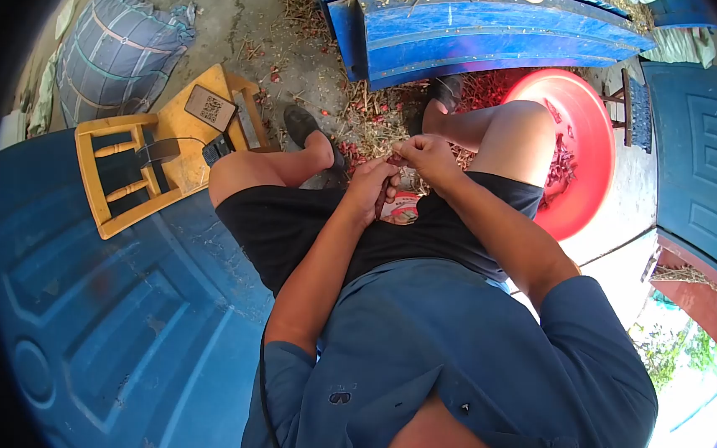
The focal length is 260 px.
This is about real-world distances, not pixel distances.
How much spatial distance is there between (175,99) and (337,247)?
61.8cm

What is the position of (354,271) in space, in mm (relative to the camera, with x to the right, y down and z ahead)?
(-8, 78, 421)

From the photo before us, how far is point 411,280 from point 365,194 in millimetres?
149

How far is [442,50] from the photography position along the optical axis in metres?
0.387

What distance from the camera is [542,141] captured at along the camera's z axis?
13.34 inches

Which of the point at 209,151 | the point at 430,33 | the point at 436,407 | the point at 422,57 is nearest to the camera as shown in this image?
the point at 436,407

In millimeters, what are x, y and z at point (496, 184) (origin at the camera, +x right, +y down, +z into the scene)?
(239, -70, 398)

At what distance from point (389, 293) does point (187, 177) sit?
604mm

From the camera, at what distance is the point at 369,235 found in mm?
459

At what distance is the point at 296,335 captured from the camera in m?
0.344

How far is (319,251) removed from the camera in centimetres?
39.1

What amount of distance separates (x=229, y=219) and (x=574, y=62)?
990mm

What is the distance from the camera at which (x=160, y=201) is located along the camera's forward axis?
20.27 inches

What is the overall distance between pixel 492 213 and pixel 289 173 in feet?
1.290

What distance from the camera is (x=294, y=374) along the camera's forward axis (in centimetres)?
27.1

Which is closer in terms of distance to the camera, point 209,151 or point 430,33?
point 430,33

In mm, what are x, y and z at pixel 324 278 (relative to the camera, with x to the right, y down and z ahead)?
(-51, 81, 382)

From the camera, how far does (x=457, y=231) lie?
0.437 metres

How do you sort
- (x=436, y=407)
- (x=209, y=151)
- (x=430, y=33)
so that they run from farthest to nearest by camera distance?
1. (x=209, y=151)
2. (x=430, y=33)
3. (x=436, y=407)

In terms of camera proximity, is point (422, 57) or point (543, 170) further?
point (422, 57)

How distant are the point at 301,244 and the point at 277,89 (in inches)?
24.95

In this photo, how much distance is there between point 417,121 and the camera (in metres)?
0.808

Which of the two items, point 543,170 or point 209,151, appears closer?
point 543,170
